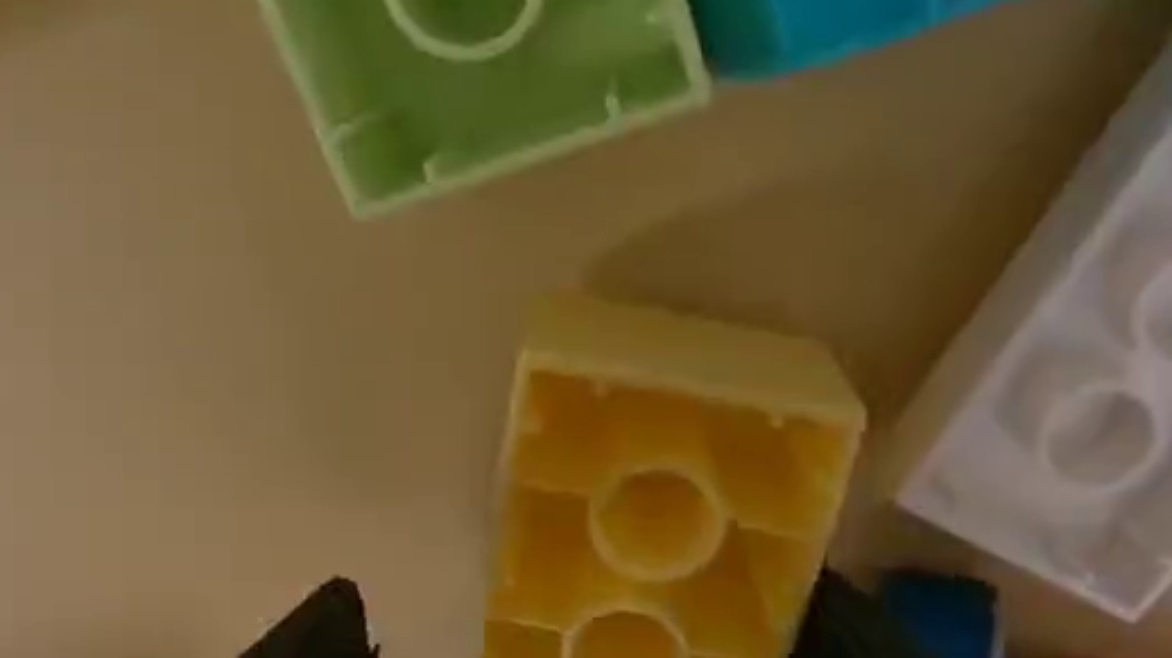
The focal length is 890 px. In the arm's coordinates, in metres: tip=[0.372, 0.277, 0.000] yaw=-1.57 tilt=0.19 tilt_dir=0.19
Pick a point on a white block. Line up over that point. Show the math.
White block: pixel (1145, 358)
Going straight down, the gripper lands at: (580, 620)
Offset right in the picture ≈ 0.057 m
Offset up in the picture ≈ 0.029 m
Picture right, in the arm's axes = (cos(yaw), sin(yaw)) = (cos(-1.57), sin(-1.57)) = (0.001, -1.000)
Picture up, in the arm's axes = (-sin(yaw), cos(yaw)) = (1.000, 0.001)
Move = offset right · picture right + offset up · picture up = 0.057 · (0.001, -1.000) + 0.029 · (1.000, 0.001) = (0.029, -0.057) m
Goal = tip + move = (0.372, 0.277) + (0.029, -0.057) = (0.401, 0.220) m
Length of the move = √(0.029² + (-0.057)²) = 0.064 m
Already lined up (within 0.02 m)? 0.064 ≥ 0.02, so no
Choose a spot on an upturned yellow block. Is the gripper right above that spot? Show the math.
Upturned yellow block: pixel (659, 523)
Going straight down, the gripper lands at: (580, 620)
Offset right in the picture ≈ 0.008 m
Offset up in the picture ≈ 0.014 m
Picture right, in the arm's axes = (cos(yaw), sin(yaw)) = (cos(-1.57), sin(-1.57)) = (0.001, -1.000)
Picture up, in the arm's axes = (-sin(yaw), cos(yaw)) = (1.000, 0.001)
Move = offset right · picture right + offset up · picture up = 0.008 · (0.001, -1.000) + 0.014 · (1.000, 0.001) = (0.014, -0.008) m
Goal = tip + move = (0.372, 0.277) + (0.014, -0.008) = (0.386, 0.269) m
Length of the move = √(0.014² + (-0.008)²) = 0.016 m
Lined up (within 0.02 m)? 0.016 < 0.02, so yes
